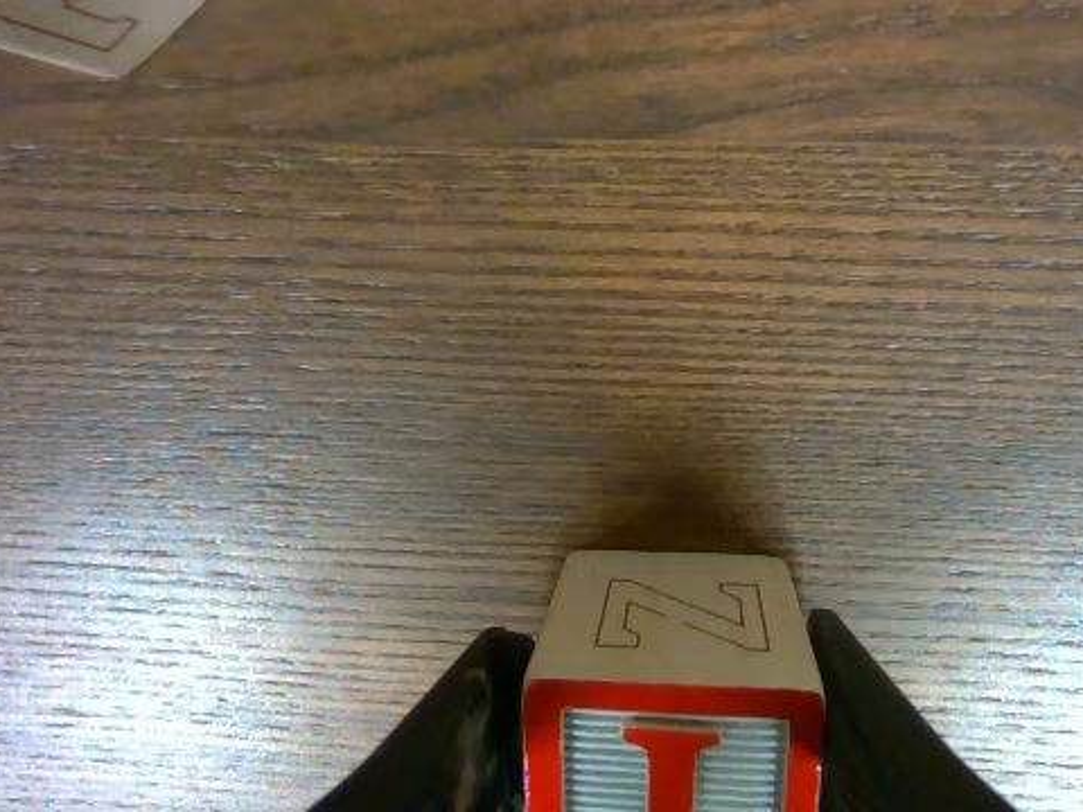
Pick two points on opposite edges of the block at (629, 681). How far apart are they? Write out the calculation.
True span ≈ 3.0 cm
Edges: (526, 681), (820, 681)
Apparent span = 820 - 526 = 294 px
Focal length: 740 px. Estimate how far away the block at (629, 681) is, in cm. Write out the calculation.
Distance from the camera = focal length · true span / apparent span = 740 · 3.0 / 294 = 7.6 cm
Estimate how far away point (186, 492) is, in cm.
10.5
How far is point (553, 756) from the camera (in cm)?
7.5
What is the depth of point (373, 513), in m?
0.103
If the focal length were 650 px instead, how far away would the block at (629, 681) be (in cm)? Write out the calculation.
Distance from the camera = focal length · true span / apparent span = 650 · 3.0 / 294 = 6.6 cm
